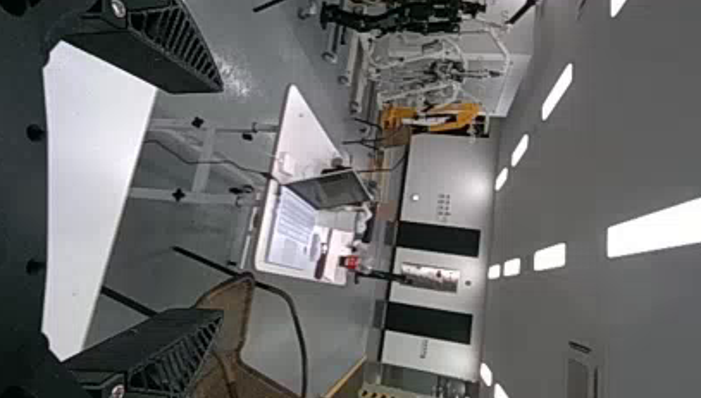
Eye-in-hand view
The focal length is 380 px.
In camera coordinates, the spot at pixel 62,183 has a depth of 44 cm.
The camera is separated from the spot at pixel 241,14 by 211 cm.
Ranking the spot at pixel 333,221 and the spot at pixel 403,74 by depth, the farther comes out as the spot at pixel 403,74.
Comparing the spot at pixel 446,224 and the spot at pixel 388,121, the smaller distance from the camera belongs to the spot at pixel 388,121.
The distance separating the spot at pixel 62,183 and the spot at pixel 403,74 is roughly 515 cm.
